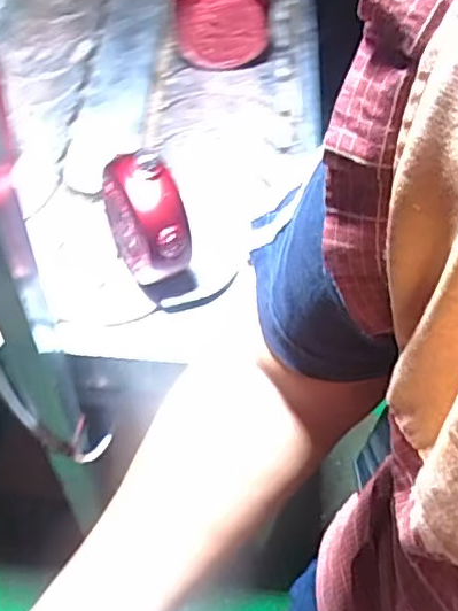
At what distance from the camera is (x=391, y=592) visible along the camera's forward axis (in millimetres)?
466

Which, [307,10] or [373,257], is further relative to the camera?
[307,10]

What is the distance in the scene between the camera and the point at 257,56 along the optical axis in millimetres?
1011

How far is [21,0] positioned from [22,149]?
361 millimetres

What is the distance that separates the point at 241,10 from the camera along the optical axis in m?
0.937

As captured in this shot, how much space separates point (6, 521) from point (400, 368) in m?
1.197

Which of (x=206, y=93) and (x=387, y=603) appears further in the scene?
(x=206, y=93)

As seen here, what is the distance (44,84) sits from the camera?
0.967 m

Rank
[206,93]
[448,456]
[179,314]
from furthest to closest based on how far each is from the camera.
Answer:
1. [206,93]
2. [179,314]
3. [448,456]

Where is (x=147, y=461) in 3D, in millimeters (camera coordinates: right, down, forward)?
(-47, 89, 385)

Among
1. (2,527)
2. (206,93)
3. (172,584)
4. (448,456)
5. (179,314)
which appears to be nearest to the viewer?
(448,456)

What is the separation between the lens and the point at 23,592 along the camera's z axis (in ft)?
3.829

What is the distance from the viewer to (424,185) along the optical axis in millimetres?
222

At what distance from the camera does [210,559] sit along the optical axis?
1.194 ft

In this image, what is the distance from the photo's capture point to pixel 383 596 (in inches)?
18.59

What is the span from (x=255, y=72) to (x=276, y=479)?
765 mm

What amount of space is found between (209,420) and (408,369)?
0.463 feet

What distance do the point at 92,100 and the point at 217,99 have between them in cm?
17.7

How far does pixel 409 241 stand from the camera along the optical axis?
0.238 metres

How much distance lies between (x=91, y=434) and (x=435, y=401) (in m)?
0.620

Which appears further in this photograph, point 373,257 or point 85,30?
point 85,30

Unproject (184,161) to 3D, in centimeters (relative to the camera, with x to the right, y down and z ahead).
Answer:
(-6.1, -19.0, 89.4)

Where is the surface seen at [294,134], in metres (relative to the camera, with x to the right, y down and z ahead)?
(0.085, -0.230, 0.931)
